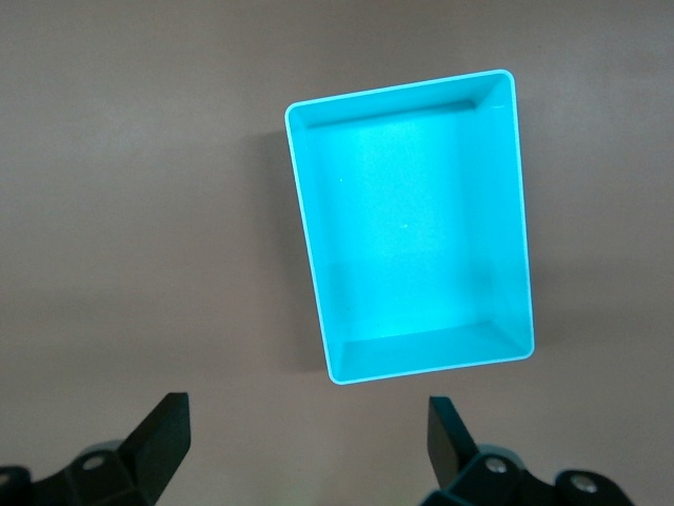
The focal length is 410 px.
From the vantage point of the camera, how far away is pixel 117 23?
50.3cm

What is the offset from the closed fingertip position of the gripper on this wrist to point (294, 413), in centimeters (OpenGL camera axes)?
(-5.5, -17.2, -42.8)

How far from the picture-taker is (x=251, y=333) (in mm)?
571

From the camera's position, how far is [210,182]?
53.6cm

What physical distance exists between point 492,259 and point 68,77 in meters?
0.593

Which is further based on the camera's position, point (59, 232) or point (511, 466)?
point (59, 232)

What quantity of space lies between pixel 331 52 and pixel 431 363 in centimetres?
40.1

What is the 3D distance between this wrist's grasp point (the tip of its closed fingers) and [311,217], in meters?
0.332

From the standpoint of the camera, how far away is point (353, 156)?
530 millimetres

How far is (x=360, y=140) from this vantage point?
52.6cm

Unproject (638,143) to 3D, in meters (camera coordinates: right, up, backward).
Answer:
(0.387, 0.143, -0.522)

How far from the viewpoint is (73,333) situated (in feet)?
1.879

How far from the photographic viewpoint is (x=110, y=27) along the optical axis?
50.4cm

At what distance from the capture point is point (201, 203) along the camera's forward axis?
0.541 metres

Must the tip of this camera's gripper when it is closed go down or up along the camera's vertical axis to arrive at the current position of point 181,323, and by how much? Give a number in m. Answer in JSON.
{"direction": "down", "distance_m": 0.036}

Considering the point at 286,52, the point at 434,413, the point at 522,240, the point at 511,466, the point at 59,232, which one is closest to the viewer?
the point at 511,466

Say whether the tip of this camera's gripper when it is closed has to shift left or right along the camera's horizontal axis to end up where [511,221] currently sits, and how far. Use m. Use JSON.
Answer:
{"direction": "right", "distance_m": 0.207}

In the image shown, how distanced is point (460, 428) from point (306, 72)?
486mm

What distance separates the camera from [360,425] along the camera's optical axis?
593 millimetres

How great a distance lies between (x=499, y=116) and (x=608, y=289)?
29.5 cm

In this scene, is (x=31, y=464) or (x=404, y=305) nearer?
(x=404, y=305)

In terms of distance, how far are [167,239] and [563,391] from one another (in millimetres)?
596

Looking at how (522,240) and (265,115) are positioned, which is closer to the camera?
(522,240)

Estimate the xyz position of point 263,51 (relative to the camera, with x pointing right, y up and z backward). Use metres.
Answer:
(-0.095, 0.255, -0.507)

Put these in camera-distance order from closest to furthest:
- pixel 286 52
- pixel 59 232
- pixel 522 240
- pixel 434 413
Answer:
pixel 434 413 → pixel 522 240 → pixel 286 52 → pixel 59 232

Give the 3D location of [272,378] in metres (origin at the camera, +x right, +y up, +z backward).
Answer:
(-0.096, -0.178, -0.582)

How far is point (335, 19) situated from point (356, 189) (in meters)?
0.210
